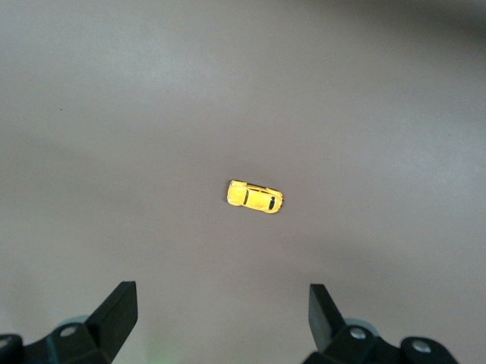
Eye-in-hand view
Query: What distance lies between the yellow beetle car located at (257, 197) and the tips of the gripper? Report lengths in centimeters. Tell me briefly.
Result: About 39.2 centimetres.
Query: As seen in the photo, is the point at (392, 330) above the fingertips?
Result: No.
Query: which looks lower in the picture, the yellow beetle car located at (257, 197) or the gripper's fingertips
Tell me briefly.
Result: In the picture, the gripper's fingertips appear lower than the yellow beetle car located at (257, 197).
